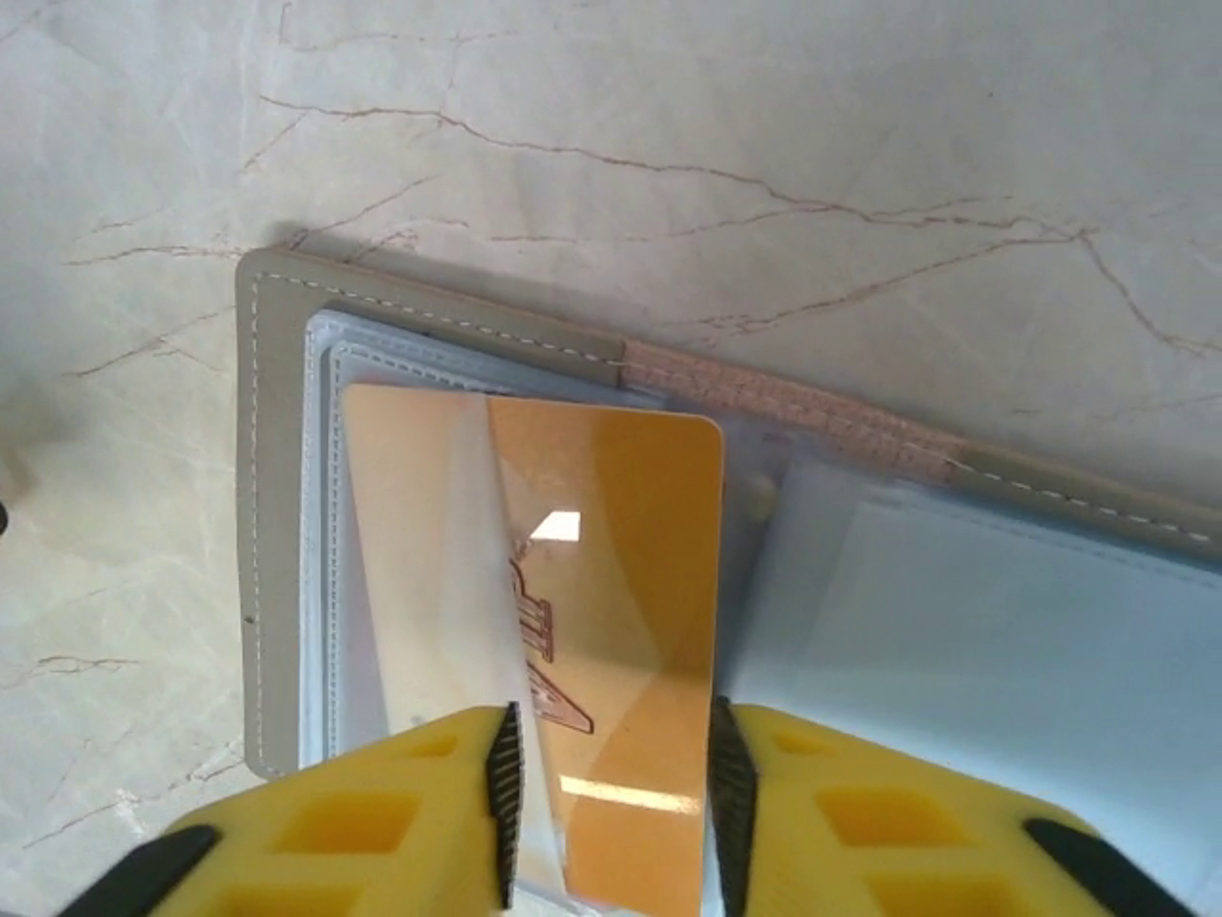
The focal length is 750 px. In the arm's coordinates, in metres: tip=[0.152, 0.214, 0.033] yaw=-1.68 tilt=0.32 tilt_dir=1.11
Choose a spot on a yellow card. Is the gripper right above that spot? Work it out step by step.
Yellow card: pixel (619, 574)
Going straight down, the gripper lands at: (641, 679)
Gap right in the picture: about -0.003 m
Gap up in the picture: about 0.017 m
Picture right, in the arm's axes = (cos(yaw), sin(yaw)) = (cos(-1.68), sin(-1.68)) = (-0.109, -0.994)
Picture up, in the arm's axes = (-sin(yaw), cos(yaw)) = (0.994, -0.109)
Move = gap right * picture right + gap up * picture up = -0.003 * (-0.109, -0.994) + 0.017 * (0.994, -0.109) = (0.017, 0.001) m
Target = tip + move = (0.152, 0.214) + (0.017, 0.001) = (0.169, 0.215) m
Length of the move = sqrt(0.017^2 + 0.001^2) = 0.017 m
Lined up (within 0.02 m)? 0.017 < 0.02, so yes
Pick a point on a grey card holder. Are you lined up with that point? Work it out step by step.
Grey card holder: pixel (277, 499)
Going straight down, the gripper lands at: (641, 679)
Gap right in the picture: about -0.068 m
Gap up in the picture: about 0.016 m
Picture right, in the arm's axes = (cos(yaw), sin(yaw)) = (cos(-1.68), sin(-1.68)) = (-0.109, -0.994)
Picture up, in the arm's axes = (-sin(yaw), cos(yaw)) = (0.994, -0.109)
Move = gap right * picture right + gap up * picture up = -0.068 * (-0.109, -0.994) + 0.016 * (0.994, -0.109) = (0.023, 0.066) m
Target = tip + move = (0.152, 0.214) + (0.023, 0.066) = (0.175, 0.280) m
Length of the move = sqrt(0.023^2 + 0.066^2) = 0.070 m
Lined up (within 0.02 m)? 0.070 >= 0.02, so no
